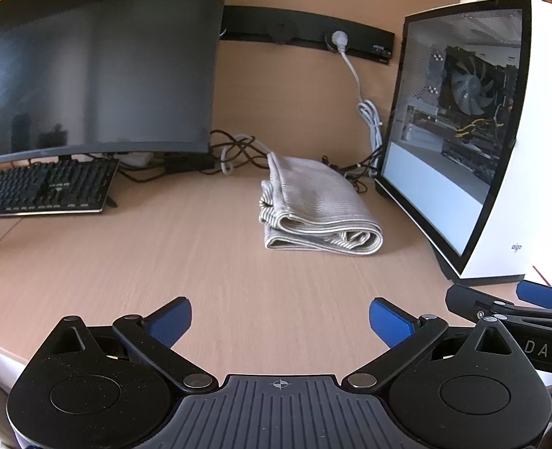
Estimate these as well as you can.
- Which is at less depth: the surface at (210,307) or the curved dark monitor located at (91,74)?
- The surface at (210,307).
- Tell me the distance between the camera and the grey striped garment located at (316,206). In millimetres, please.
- ~386 mm.
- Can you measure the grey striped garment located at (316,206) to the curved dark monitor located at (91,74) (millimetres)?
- ~443 mm.
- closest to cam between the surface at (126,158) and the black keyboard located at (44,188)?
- The black keyboard located at (44,188).
